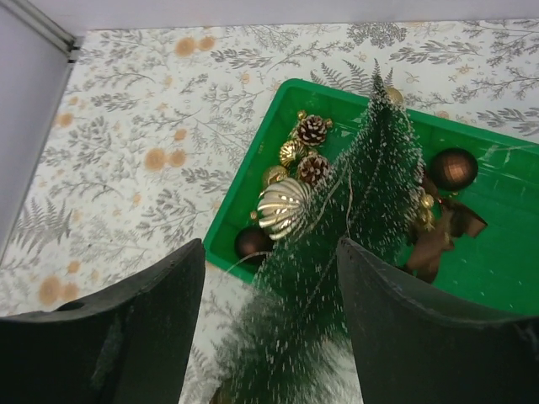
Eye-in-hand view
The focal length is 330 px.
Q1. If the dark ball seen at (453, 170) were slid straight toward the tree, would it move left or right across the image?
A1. Left

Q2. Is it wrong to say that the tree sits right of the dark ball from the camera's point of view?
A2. Yes

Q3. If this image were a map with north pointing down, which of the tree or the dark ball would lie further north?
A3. The tree

